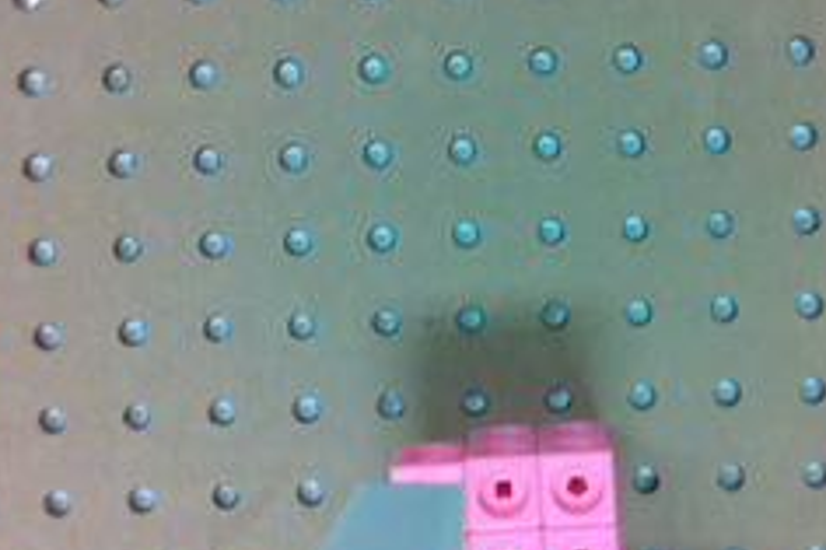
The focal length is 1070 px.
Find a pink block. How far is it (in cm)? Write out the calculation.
Pixel: (575, 450)
Edges: (540, 475), (613, 471)
Span in the image = sqrt((613 - 540)**2 + (475 - 471)**2) = 73 px
True span ~ 1.9 cm
Depth = focal length * true span / span in the image = 1070 * 1.9 / 73 = 27.8 cm
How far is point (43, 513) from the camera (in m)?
0.316
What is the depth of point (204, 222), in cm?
31.3
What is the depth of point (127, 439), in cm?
31.5
